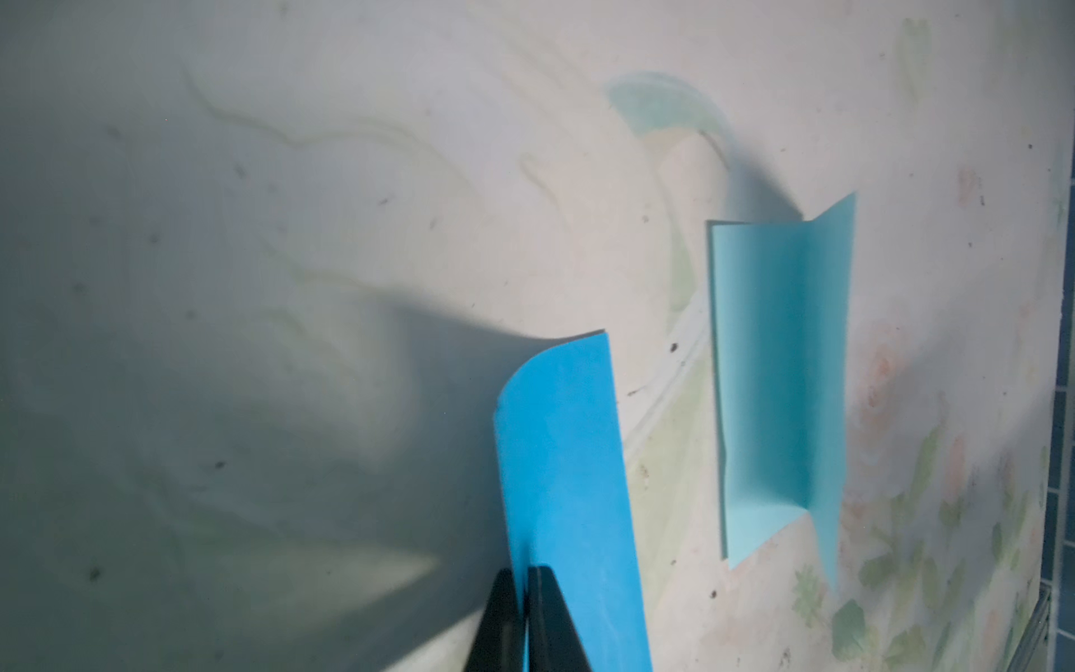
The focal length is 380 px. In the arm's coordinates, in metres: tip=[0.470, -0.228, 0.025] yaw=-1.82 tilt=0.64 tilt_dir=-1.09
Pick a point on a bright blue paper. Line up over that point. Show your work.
Bright blue paper: at (564, 465)
Where the gripper would land: (525, 573)
Gap right in the image ≈ 0.013 m
Gap up in the image ≈ 0.024 m
Image right, in the arm's axes = (cos(yaw), sin(yaw)) = (cos(-1.82), sin(-1.82)) = (-0.247, -0.969)
Image up, in the arm's axes = (-sin(yaw), cos(yaw)) = (0.969, -0.247)
Move = gap right × image right + gap up × image up = 0.013 × (-0.247, -0.969) + 0.024 × (0.969, -0.247) = (0.020, -0.019) m
Target = tip + move = (0.470, -0.228) + (0.020, -0.019) = (0.490, -0.247) m
Length of the move = √(0.020² + (-0.019)²) = 0.028 m
Lined up before moving (within 0.02 m)? 0.028 ≥ 0.02, so no
